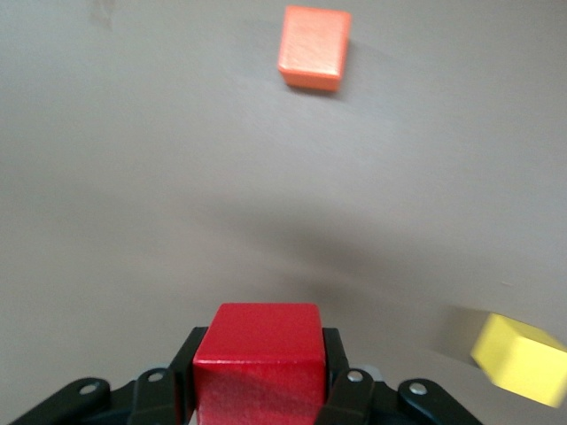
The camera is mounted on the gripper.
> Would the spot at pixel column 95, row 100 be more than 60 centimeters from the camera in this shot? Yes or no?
No.
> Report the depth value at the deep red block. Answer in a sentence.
The camera sees the deep red block at a depth of 12.4 centimeters.
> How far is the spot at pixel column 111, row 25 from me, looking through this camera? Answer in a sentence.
The spot at pixel column 111, row 25 lies at roughly 32.7 centimeters from the camera.
